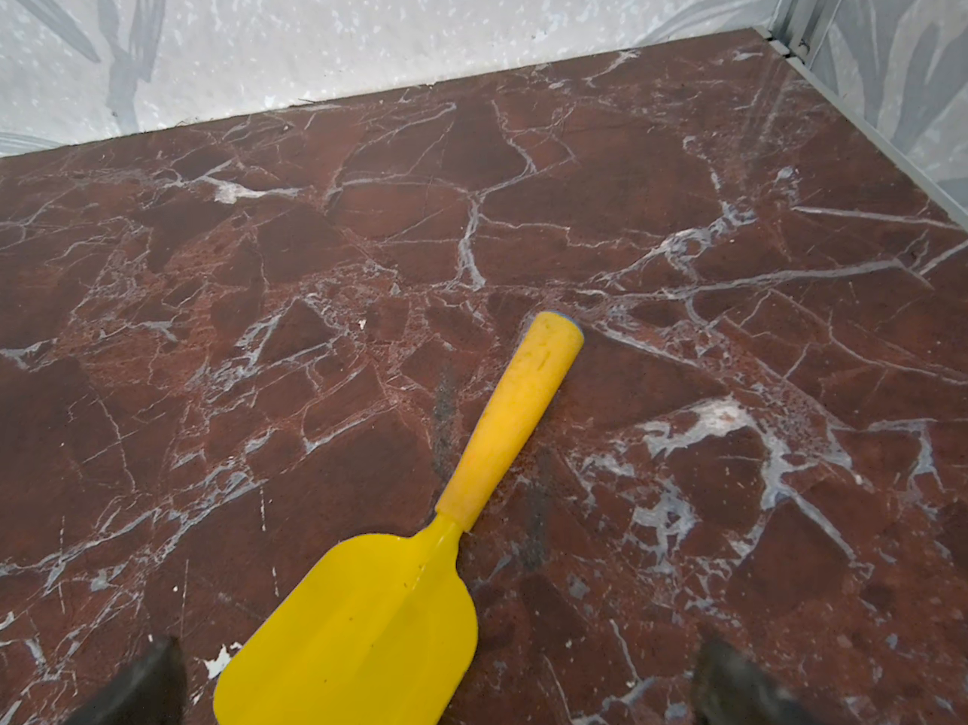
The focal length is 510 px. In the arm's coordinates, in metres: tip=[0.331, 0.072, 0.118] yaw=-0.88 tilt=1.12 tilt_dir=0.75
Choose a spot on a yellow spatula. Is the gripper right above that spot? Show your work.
Yellow spatula: at (510, 417)
Going straight down, the gripper lands at: (467, 720)
Error right in the picture ≈ 0.026 m
Error up in the picture ≈ 0.100 m
Picture right, in the arm's axes = (cos(yaw), sin(yaw)) = (cos(-0.88), sin(-0.88)) = (0.637, -0.771)
Picture up, in the arm's axes = (-sin(yaw), cos(yaw)) = (0.771, 0.637)
Move = error right × picture right + error up × picture up = 0.026 × (0.637, -0.771) + 0.100 × (0.771, 0.637) = (0.094, 0.044) m
Target = tip + move = (0.331, 0.072) + (0.094, 0.044) = (0.425, 0.116) m
Distance to move = √(0.094² + 0.044²) = 0.104 m
Lined up (within 0.02 m)? 0.104 ≥ 0.02, so no
